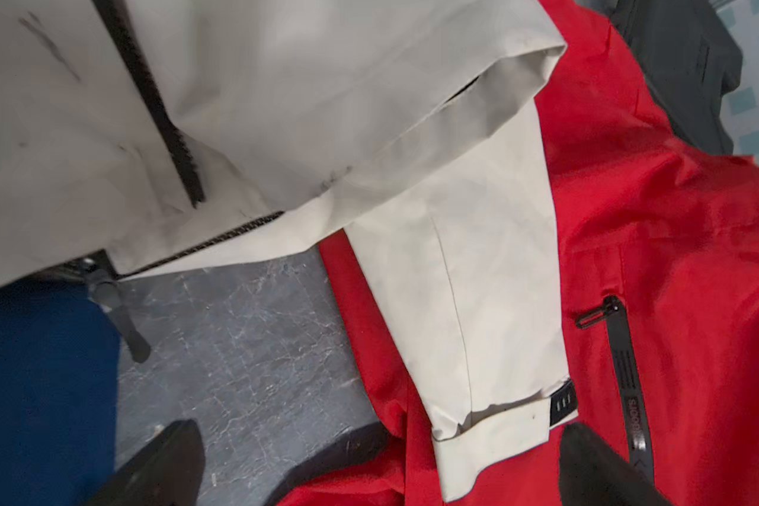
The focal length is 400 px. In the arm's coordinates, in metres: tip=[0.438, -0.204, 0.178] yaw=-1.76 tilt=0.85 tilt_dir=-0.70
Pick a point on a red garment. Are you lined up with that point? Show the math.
Red garment: pixel (674, 237)
Going straight down, the gripper lands at: (243, 376)
Offset right in the picture ≈ 0.285 m
Offset up in the picture ≈ 0.086 m
Picture right, in the arm's axes = (cos(yaw), sin(yaw)) = (cos(-1.76), sin(-1.76)) = (-0.188, -0.982)
Picture up, in the arm's axes = (-sin(yaw), cos(yaw)) = (0.982, -0.188)
Move = offset right × picture right + offset up × picture up = 0.285 × (-0.188, -0.982) + 0.086 × (0.982, -0.188) = (0.031, -0.296) m
Target = tip + move = (0.438, -0.204) + (0.031, -0.296) = (0.469, -0.500) m
Length of the move = √(0.031² + (-0.296)²) = 0.298 m
Lined up (within 0.02 m)? 0.298 ≥ 0.02, so no
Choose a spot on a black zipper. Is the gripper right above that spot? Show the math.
Black zipper: pixel (611, 313)
Going straight down, the gripper lands at: (243, 376)
Offset right in the picture ≈ 0.250 m
Offset up in the picture ≈ 0.035 m
Picture right, in the arm's axes = (cos(yaw), sin(yaw)) = (cos(-1.76), sin(-1.76)) = (-0.188, -0.982)
Picture up, in the arm's axes = (-sin(yaw), cos(yaw)) = (0.982, -0.188)
Move = offset right × picture right + offset up × picture up = 0.250 × (-0.188, -0.982) + 0.035 × (0.982, -0.188) = (-0.013, -0.252) m
Target = tip + move = (0.438, -0.204) + (-0.013, -0.252) = (0.425, -0.456) m
Length of the move = √((-0.013)² + (-0.252)²) = 0.252 m
Lined up (within 0.02 m)? 0.252 ≥ 0.02, so no
